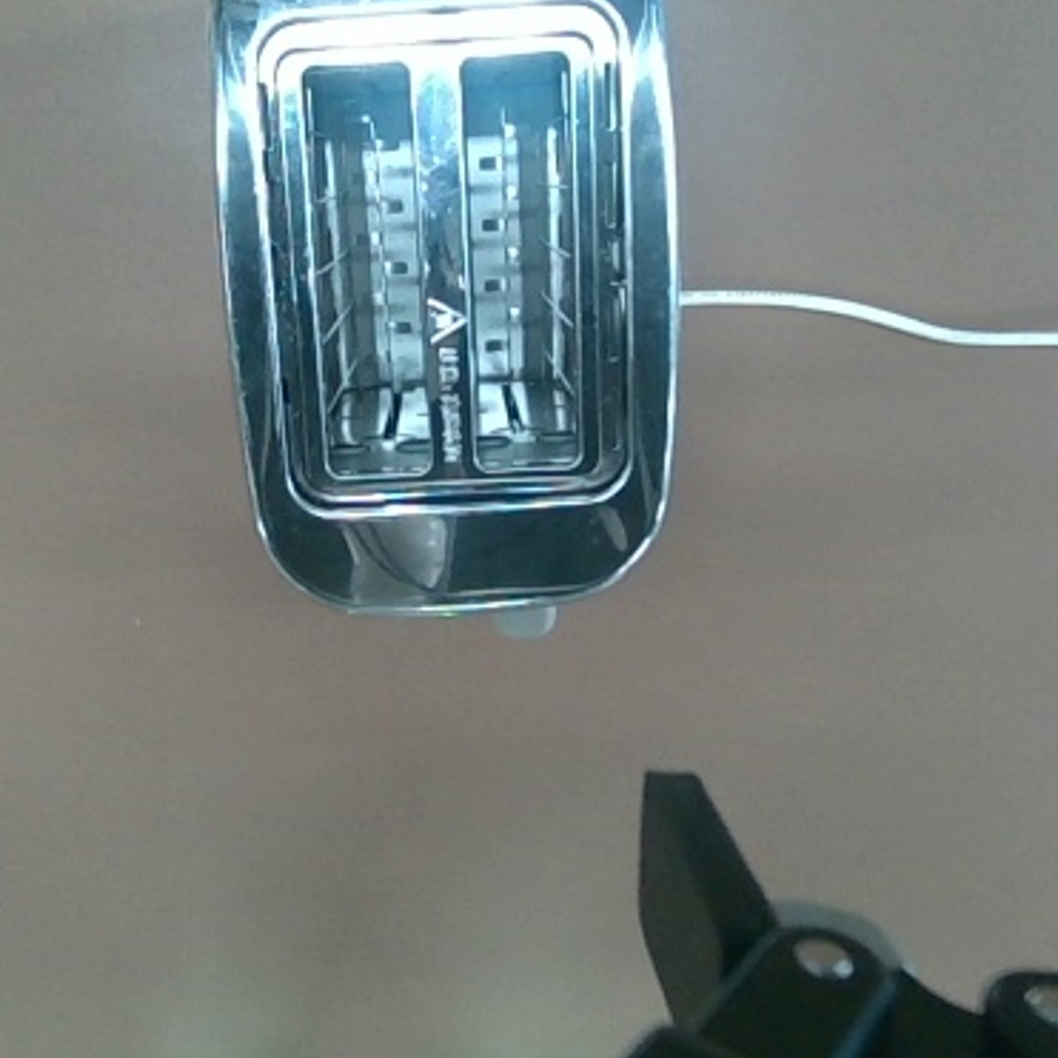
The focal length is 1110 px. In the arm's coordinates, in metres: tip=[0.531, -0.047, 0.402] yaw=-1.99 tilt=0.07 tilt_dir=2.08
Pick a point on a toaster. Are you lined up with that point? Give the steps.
Toaster: at (437, 323)
Going straight down, the gripper lands at: (392, 446)
Offset right in the picture ≈ 0.017 m
Offset up in the picture ≈ 0.046 m
Picture right, in the arm's axes = (cos(yaw), sin(yaw)) = (cos(-1.99), sin(-1.99)) = (-0.407, -0.913)
Picture up, in the arm's axes = (-sin(yaw), cos(yaw)) = (0.913, -0.407)
Move = offset right × picture right + offset up × picture up = 0.017 × (-0.407, -0.913) + 0.046 × (0.913, -0.407) = (0.035, -0.034) m
New position = tip + move = (0.531, -0.047) + (0.035, -0.034) = (0.566, -0.081) m
Length of the move = √(0.035² + (-0.034)²) = 0.049 m
Lined up (within 0.02 m)? 0.049 ≥ 0.02, so no
